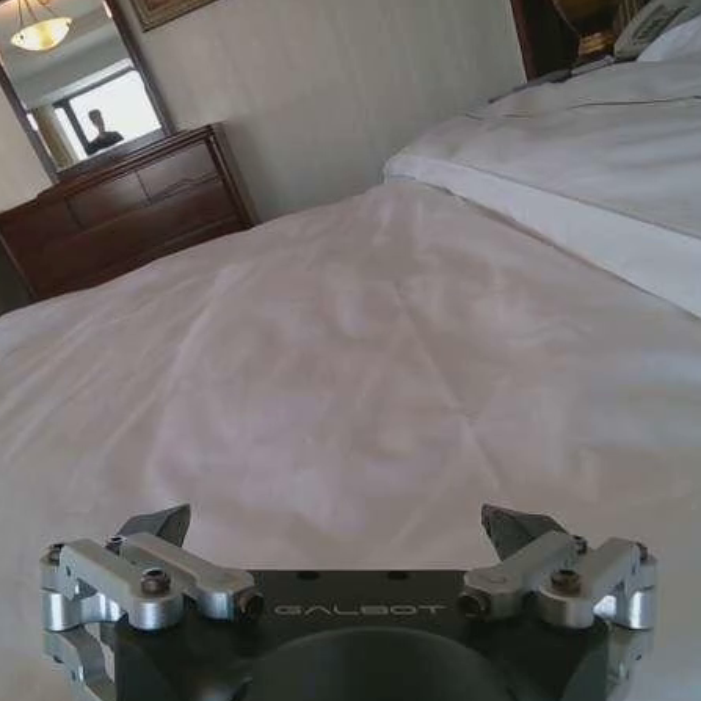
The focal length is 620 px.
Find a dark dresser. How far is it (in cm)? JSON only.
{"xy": [121, 209], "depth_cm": 285.1}
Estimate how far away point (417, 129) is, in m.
3.195
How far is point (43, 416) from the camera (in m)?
0.704
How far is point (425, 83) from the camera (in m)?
3.123
